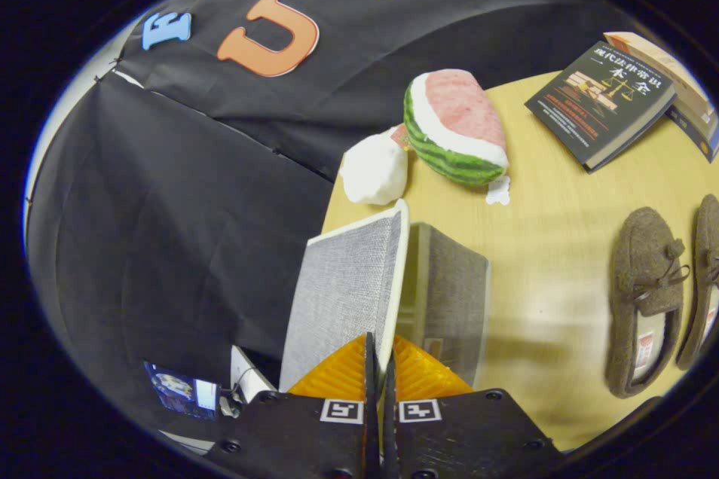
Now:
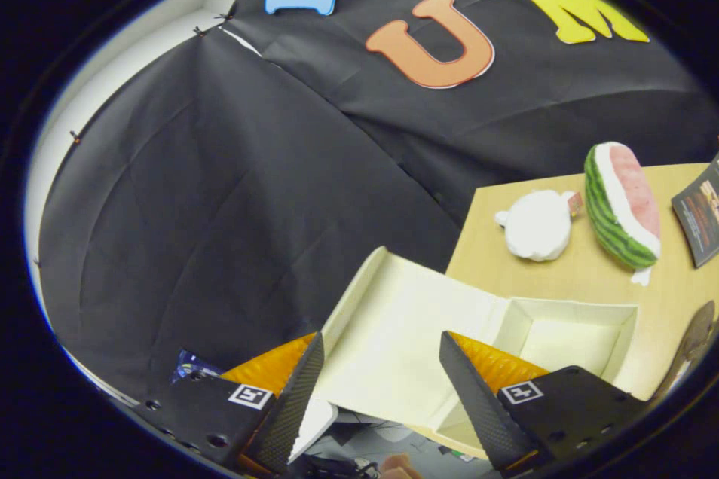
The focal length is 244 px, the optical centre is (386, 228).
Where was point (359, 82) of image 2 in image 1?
[221, 88]
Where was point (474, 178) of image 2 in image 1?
[342, 144]
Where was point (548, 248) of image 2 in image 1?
[376, 187]
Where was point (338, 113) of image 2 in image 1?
[211, 120]
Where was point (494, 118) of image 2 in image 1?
[336, 85]
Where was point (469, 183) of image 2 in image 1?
[340, 150]
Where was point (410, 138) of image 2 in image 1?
[275, 125]
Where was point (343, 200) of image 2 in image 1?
[231, 196]
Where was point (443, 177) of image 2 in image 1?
[320, 151]
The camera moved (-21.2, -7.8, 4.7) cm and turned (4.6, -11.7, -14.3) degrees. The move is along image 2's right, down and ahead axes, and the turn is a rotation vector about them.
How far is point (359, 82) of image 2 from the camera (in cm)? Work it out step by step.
Match in image 1: (221, 88)
Lens distortion: too large to triangulate
Depth by eye ~ 63.1 cm
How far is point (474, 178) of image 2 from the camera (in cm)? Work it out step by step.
Match in image 1: (342, 144)
Lens distortion: too large to triangulate
Depth by eye ~ 81.3 cm
